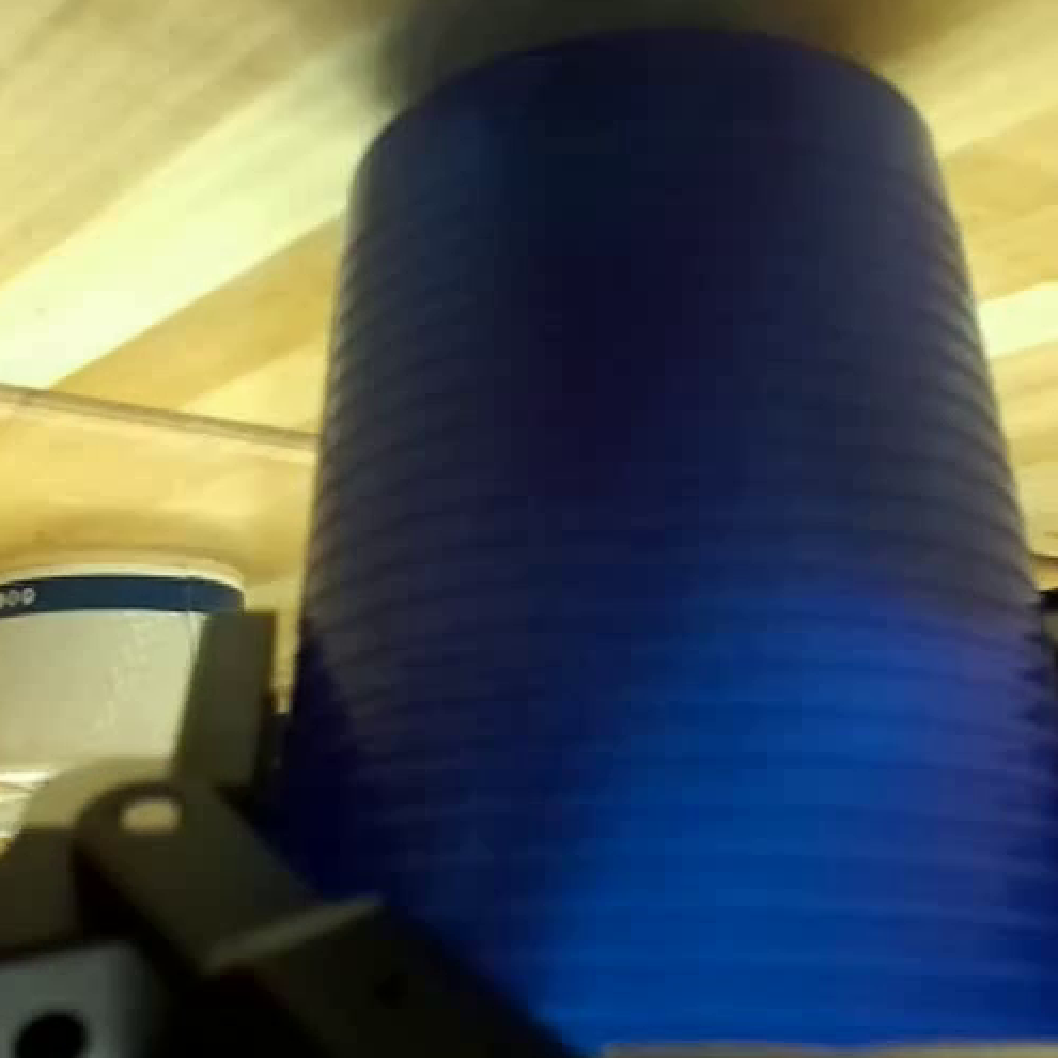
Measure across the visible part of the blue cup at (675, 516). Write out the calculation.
Real size ≈ 6.7 cm
Opposite edges: (315, 509), (1022, 523)
Size in pixels = √((1022 - 315)² + (523 - 509)²) = 707 px
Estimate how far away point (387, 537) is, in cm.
14.3
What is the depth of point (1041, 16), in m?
0.17
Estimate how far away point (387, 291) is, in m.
0.16
